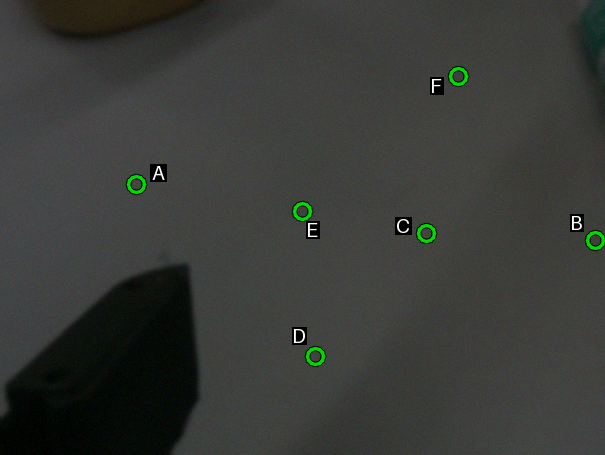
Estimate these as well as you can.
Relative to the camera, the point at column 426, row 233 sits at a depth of 185 mm.
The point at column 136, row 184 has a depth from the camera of 197 mm.
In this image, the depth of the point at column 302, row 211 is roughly 190 mm.
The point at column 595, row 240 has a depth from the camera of 183 mm.
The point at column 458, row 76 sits 231 mm from the camera.
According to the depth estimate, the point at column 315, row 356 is 160 mm from the camera.
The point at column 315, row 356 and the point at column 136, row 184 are 84 mm apart.
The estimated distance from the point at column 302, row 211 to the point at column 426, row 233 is 41 mm.
